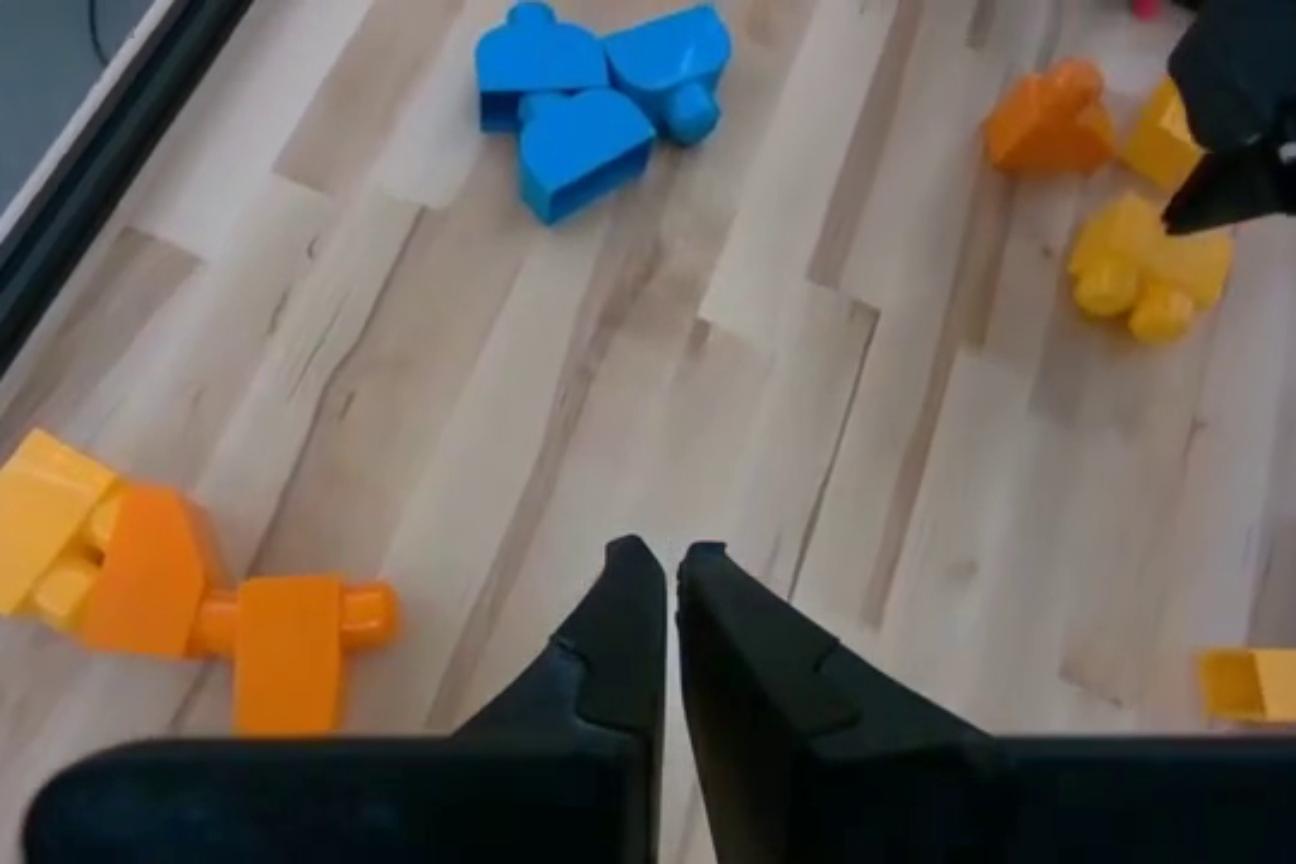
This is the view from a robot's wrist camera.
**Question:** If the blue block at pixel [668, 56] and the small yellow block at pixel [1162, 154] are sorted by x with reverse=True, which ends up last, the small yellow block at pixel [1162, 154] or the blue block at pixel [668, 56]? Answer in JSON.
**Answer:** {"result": "the blue block"}

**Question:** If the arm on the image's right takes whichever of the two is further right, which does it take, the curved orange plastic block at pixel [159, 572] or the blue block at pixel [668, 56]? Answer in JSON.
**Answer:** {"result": "the blue block"}

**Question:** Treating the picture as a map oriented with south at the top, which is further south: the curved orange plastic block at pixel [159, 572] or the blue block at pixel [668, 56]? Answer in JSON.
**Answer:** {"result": "the blue block"}

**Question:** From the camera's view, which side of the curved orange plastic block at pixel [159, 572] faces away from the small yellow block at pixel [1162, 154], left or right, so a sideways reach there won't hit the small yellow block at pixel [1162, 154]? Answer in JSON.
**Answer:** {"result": "left"}

